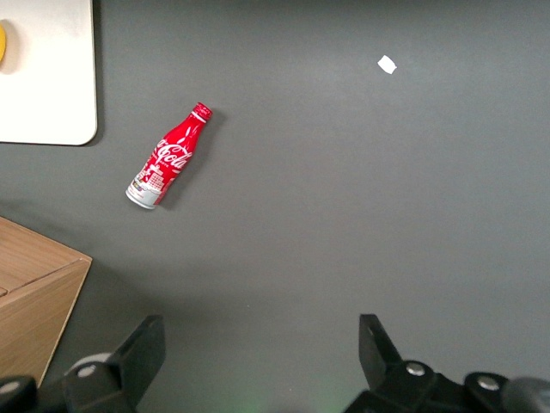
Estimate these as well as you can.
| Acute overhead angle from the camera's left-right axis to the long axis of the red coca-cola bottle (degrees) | 53 |
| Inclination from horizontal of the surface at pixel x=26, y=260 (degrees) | 89 |
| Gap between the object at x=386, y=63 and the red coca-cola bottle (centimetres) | 29 |
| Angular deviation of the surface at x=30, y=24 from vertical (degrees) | 89 |
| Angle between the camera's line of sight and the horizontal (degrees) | 83 |
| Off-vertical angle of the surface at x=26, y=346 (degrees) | 3 |
